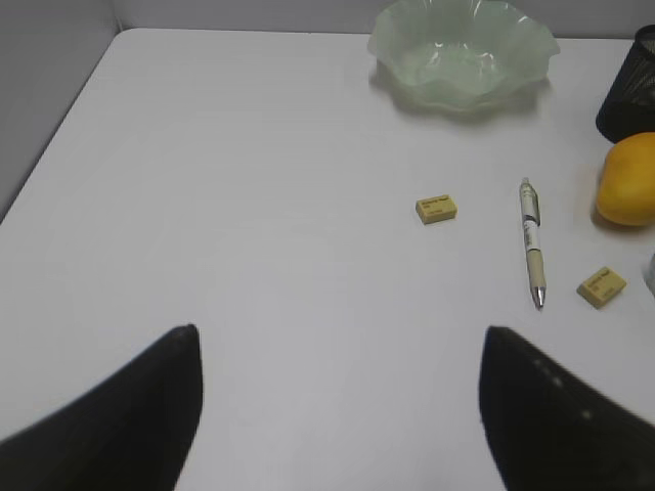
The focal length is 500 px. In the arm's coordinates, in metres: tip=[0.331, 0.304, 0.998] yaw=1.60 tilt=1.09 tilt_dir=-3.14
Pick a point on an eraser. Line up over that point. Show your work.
Eraser: at (606, 283)
Going straight down, the gripper lands: below the image
Gap right in the image ≈ 0.227 m
Gap up in the image ≈ 0.177 m
Image right, in the arm's axes = (cos(yaw), sin(yaw)) = (cos(1.60), sin(1.60)) = (-0.029, 1.000)
Image up, in the arm's axes = (-sin(yaw), cos(yaw)) = (-1.000, -0.029)
Move = gap right * image right + gap up * image up = 0.227 * (-0.029, 1.000) + 0.177 * (-1.000, -0.029) = (-0.184, 0.222) m
Goal = tip + move = (0.331, 0.304) + (-0.184, 0.222) = (0.147, 0.526) m
Distance to move = sqrt((-0.184)^2 + 0.222^2) = 0.288 m
Lined up before moving (within 0.02 m)? 0.288 >= 0.02, so no
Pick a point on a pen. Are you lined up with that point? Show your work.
Pen: at (530, 215)
Going straight down, the gripper lands: below the image
Gap right in the image ≈ 0.188 m
Gap up in the image ≈ 0.253 m
Image right, in the arm's axes = (cos(yaw), sin(yaw)) = (cos(1.60), sin(1.60)) = (-0.029, 1.000)
Image up, in the arm's axes = (-sin(yaw), cos(yaw)) = (-1.000, -0.029)
Move = gap right * image right + gap up * image up = 0.188 * (-0.029, 1.000) + 0.253 * (-1.000, -0.029) = (-0.258, 0.181) m
Goal = tip + move = (0.331, 0.304) + (-0.258, 0.181) = (0.073, 0.485) m
Distance to move = sqrt((-0.258)^2 + 0.181^2) = 0.315 m
Lined up (within 0.02 m)? 0.315 >= 0.02, so no
